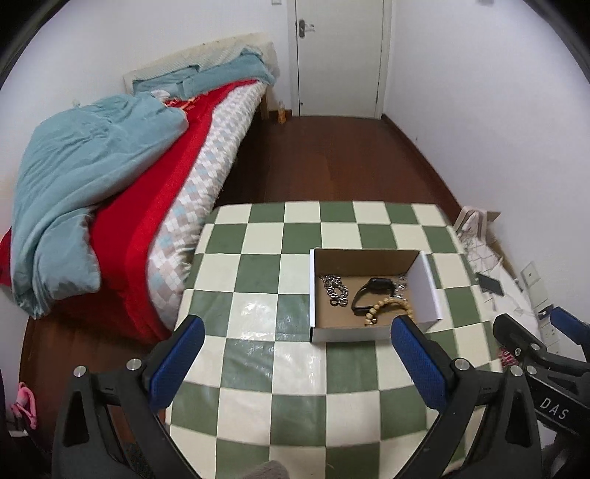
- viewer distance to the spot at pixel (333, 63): 1.534 metres
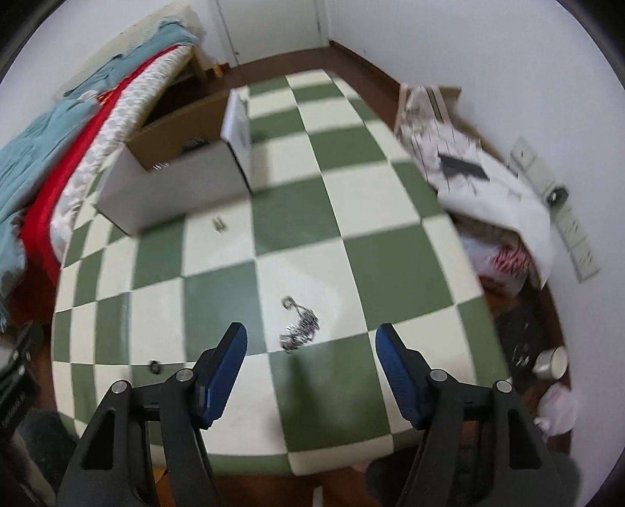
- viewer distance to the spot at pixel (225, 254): 0.209 metres
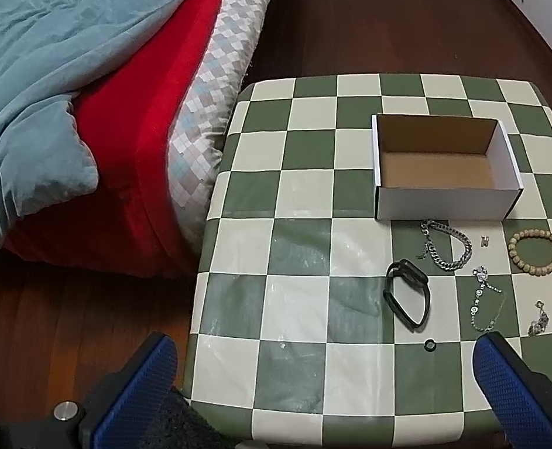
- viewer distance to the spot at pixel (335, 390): 0.348 metres
